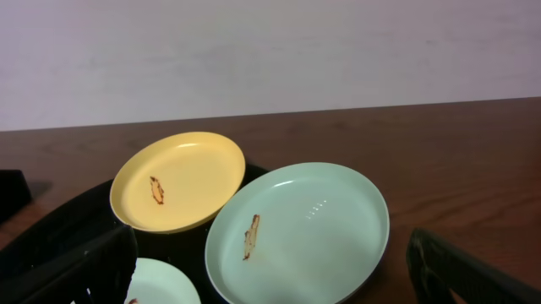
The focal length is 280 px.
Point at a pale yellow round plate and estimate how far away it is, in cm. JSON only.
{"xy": [177, 181], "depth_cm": 39.1}
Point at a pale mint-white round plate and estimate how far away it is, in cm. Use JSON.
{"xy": [297, 237], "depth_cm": 29.8}
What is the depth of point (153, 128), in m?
0.613
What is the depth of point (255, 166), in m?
0.414
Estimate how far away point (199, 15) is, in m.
0.502
